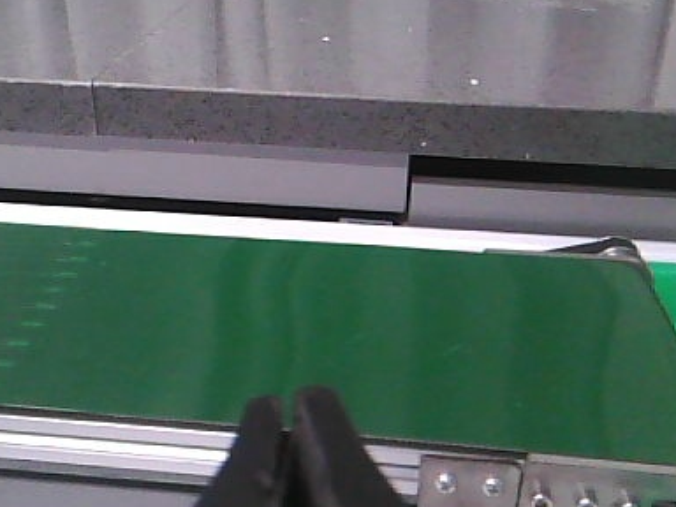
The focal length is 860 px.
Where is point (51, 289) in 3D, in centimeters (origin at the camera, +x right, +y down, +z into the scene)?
(-12.8, 1.6, 38.3)

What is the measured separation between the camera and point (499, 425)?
31.4 cm

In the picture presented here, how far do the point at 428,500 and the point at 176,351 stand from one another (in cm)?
11.3

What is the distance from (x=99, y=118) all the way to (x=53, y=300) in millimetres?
249

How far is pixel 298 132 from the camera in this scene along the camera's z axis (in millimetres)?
590

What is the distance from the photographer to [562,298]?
39.9cm

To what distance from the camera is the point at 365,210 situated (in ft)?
2.083

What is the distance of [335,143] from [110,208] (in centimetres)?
18.2

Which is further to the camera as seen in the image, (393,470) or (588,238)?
(588,238)

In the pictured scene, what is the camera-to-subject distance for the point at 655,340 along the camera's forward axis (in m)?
0.370

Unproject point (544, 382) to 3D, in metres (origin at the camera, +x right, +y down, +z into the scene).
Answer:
(0.078, 0.049, 0.339)

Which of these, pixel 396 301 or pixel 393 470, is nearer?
pixel 393 470

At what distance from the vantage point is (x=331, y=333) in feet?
1.189

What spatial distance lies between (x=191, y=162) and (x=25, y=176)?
0.128m

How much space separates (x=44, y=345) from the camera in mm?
343

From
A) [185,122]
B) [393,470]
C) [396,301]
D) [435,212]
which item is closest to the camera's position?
[393,470]

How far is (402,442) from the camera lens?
30.6 cm

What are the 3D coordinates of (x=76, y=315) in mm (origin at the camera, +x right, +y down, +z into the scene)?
(-111, 27, 364)

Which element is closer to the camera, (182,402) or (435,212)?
(182,402)

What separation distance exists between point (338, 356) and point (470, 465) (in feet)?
0.232

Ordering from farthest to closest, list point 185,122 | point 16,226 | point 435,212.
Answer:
point 435,212 → point 185,122 → point 16,226

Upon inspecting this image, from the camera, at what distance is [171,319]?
365 millimetres

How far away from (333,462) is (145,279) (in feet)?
1.032
